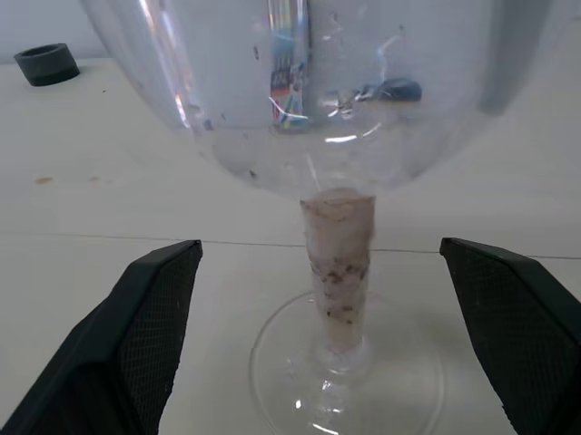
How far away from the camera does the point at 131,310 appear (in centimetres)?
6.2

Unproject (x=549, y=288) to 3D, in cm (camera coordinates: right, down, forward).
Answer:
(5.0, 1.3, 6.7)

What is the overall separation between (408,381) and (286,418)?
0.04 m

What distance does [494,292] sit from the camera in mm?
78

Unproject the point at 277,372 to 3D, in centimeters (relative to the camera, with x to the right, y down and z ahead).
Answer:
(-0.4, 5.7, 13.3)

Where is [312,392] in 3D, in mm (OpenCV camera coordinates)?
(9, 62, 127)

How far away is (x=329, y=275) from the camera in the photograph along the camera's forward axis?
0.09 m

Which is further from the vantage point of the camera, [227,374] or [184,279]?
[227,374]

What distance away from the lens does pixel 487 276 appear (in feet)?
0.26

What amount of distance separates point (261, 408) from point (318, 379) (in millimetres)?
22

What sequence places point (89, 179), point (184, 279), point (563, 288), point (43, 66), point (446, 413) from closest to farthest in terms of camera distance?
point (563, 288)
point (184, 279)
point (446, 413)
point (89, 179)
point (43, 66)

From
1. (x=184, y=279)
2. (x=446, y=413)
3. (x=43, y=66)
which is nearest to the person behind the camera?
(x=184, y=279)

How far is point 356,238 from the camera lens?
0.282ft

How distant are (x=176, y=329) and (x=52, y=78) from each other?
1.727ft

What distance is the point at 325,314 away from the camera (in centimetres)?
10.7

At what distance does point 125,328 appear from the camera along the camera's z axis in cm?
5.9

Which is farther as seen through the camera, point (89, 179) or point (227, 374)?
point (89, 179)

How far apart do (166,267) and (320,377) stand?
8.2 cm

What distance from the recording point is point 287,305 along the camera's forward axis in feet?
0.50

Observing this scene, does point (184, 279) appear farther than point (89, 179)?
No

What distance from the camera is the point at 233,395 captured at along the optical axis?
126mm

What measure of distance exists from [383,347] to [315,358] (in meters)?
0.03
